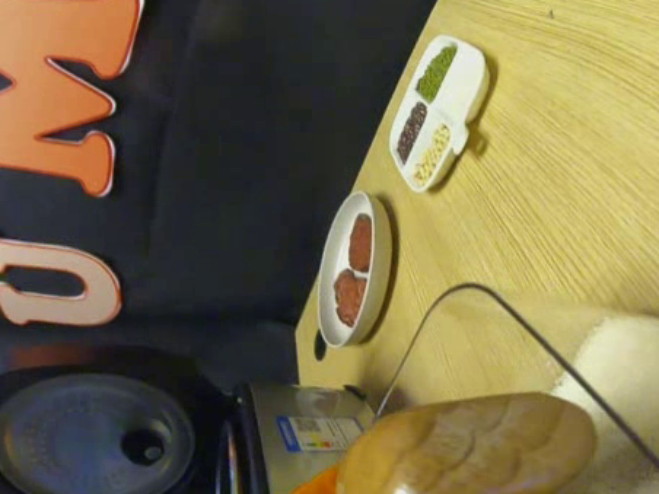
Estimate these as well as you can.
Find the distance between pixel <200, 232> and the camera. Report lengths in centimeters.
approx. 78 cm
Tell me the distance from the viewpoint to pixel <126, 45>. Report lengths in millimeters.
approx. 539 mm
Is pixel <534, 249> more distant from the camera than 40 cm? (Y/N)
N
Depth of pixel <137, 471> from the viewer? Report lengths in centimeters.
approx. 38 cm
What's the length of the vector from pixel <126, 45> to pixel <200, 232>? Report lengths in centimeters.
approx. 37 cm
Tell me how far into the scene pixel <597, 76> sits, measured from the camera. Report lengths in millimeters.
approx. 238 mm
